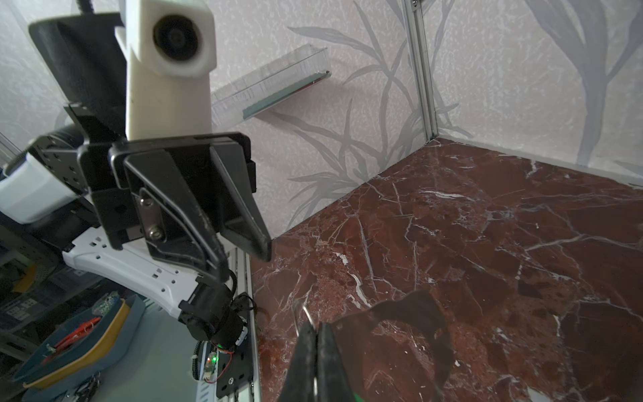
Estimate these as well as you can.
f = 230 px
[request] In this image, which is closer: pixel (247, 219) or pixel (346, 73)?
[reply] Pixel (247, 219) is closest.
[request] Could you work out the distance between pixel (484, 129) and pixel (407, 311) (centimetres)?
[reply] It's about 53.7 centimeters.
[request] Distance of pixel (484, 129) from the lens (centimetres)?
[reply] I'd say 62.4 centimeters.
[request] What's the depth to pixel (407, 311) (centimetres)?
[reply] I'd estimate 38.0 centimeters.
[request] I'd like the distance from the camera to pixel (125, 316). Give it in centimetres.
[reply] 62.8 centimeters, roughly.
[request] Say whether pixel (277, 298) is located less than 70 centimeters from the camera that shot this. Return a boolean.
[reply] True
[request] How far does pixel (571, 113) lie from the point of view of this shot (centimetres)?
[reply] 44.5 centimeters.
